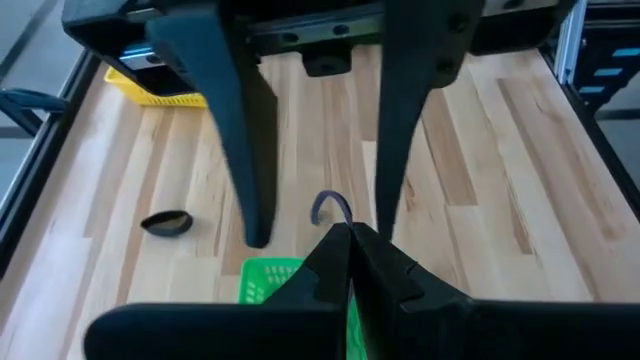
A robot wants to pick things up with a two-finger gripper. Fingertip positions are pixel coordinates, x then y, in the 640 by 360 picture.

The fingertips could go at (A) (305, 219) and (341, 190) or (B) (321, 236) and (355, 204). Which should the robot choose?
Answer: A

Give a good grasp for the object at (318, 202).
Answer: [[299, 238], [331, 184]]

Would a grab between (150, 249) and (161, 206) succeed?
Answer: Yes

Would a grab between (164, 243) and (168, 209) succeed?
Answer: Yes

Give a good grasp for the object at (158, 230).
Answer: [[165, 244], [172, 207]]

